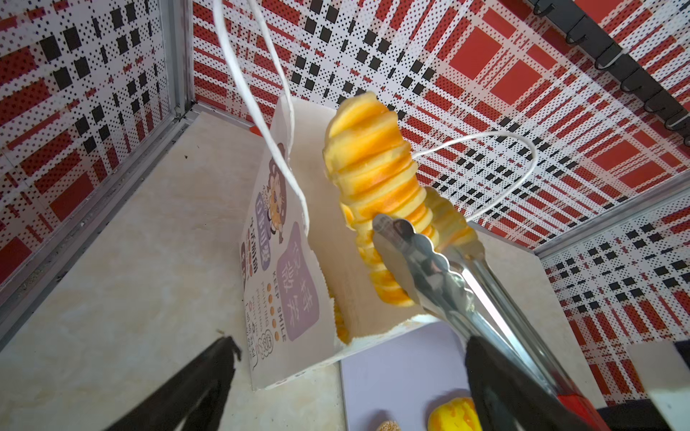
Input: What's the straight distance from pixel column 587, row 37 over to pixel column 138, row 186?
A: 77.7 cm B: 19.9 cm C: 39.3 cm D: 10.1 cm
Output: A
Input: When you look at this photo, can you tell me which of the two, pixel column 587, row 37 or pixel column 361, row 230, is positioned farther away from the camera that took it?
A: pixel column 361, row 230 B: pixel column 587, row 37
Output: B
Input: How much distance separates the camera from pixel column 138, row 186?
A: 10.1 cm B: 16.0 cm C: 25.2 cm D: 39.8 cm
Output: D
